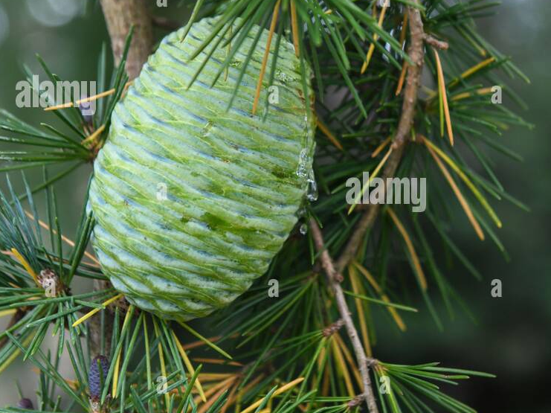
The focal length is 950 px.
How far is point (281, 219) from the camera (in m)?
0.266
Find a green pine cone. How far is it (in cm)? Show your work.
Location: (201, 175)
Edge pixels: (151, 312), (256, 27)
Span in the image = sqrt((256 - 151)^2 + (312 - 27)^2) = 304 px
True span: about 8.3 cm
Depth = focal length * true span / span in the image = 950 * 8.3 / 304 = 25.9 cm
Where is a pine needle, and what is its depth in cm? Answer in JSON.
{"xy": [266, 55], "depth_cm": 24.7}
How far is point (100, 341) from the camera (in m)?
0.283
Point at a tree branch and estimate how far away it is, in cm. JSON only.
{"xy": [359, 362], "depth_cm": 28.5}
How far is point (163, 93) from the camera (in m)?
0.259
